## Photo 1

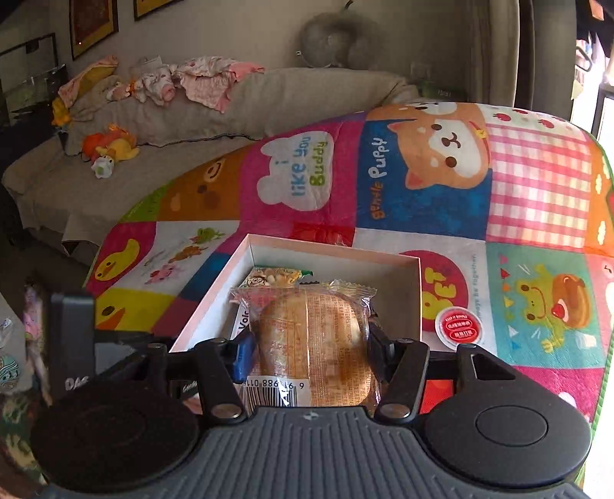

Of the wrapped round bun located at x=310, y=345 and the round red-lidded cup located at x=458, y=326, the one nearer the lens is the wrapped round bun.
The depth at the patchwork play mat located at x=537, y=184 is 31.1 cm.
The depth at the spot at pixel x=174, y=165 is 95.9 cm.
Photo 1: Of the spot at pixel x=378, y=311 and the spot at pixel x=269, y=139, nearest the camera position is the spot at pixel x=378, y=311.
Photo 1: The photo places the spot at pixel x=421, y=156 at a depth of 36.6 cm.
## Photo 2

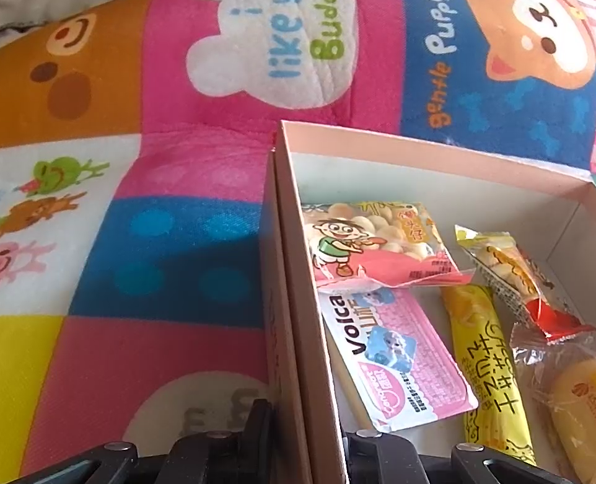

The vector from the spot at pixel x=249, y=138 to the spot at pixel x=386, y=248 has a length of 18.0 cm.
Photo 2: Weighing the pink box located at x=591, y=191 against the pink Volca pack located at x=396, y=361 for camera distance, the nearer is the pink Volca pack.
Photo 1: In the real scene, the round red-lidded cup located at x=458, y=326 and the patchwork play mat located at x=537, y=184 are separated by 25.3 cm, point to point.
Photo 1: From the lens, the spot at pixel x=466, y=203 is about 35.8 cm away.
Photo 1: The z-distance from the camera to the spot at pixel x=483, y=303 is 31.3 cm.
